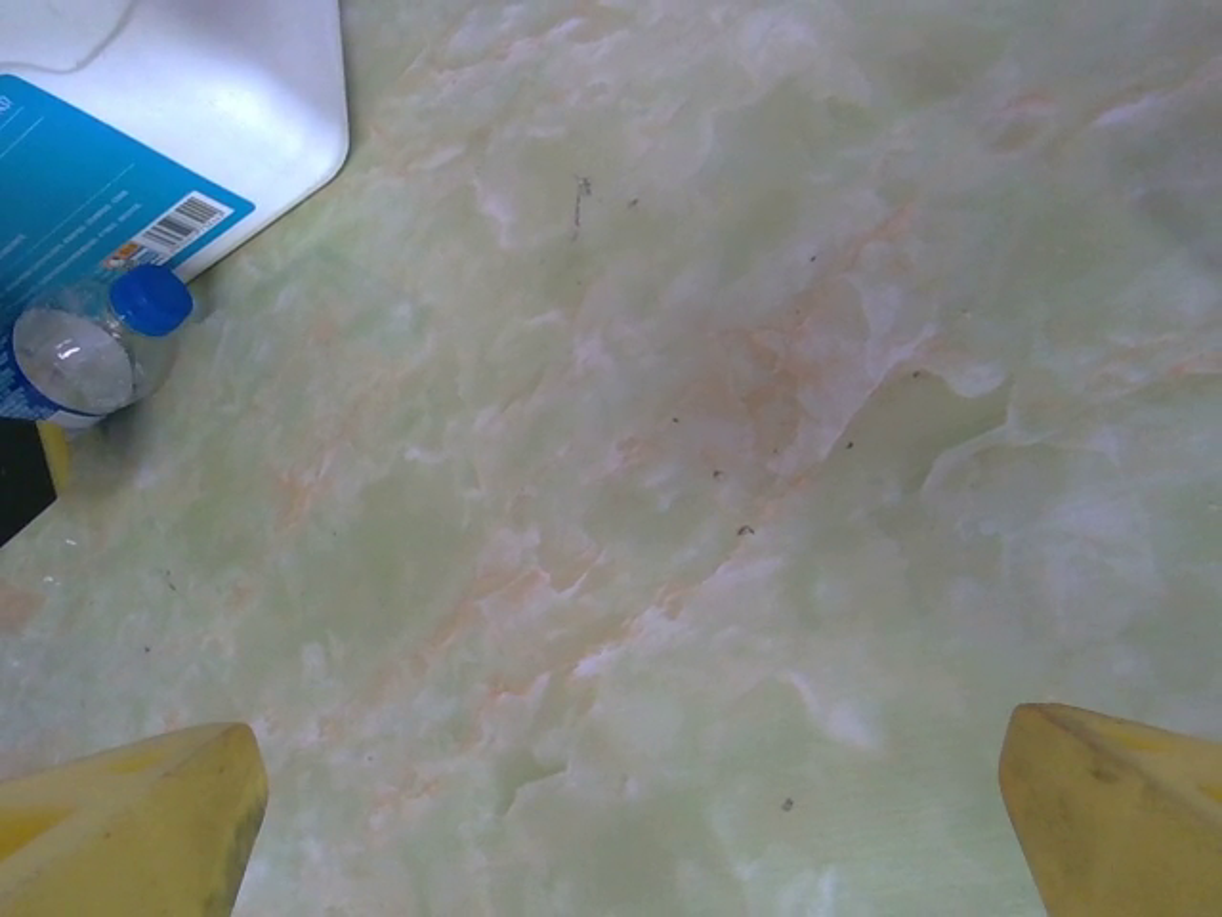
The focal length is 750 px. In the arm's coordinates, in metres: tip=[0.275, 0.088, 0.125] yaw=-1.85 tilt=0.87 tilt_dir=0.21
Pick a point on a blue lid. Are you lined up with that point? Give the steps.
Blue lid: at (149, 297)
Going straight down, the gripper lands at: (853, 717)
Offset right in the picture ≈ -0.285 m
Offset up in the picture ≈ 0.186 m
Picture right, in the arm's axes = (cos(yaw), sin(yaw)) = (cos(-1.85), sin(-1.85)) = (-0.276, -0.961)
Picture up, in the arm's axes = (-sin(yaw), cos(yaw)) = (0.961, -0.276)
Move = offset right × picture right + offset up × picture up = -0.285 × (-0.276, -0.961) + 0.186 × (0.961, -0.276) = (0.257, 0.223) m
New position = tip + move = (0.275, 0.088) + (0.257, 0.223) = (0.532, 0.311) m
Length of the move = √(0.257² + 0.223²) = 0.340 m
Lined up (within 0.02 m)? 0.340 ≥ 0.02, so no
